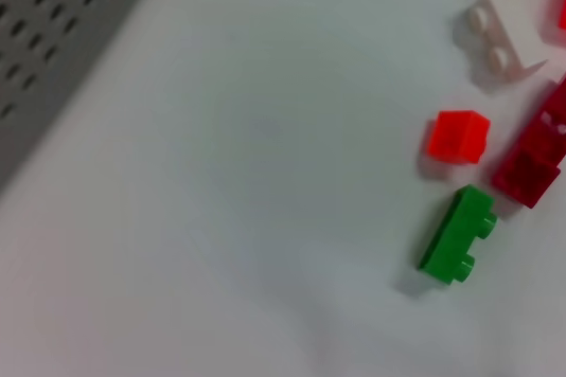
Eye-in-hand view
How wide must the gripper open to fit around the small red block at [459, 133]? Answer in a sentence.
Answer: The breadth of the small red block at [459, 133] is about 1.7 centimetres.
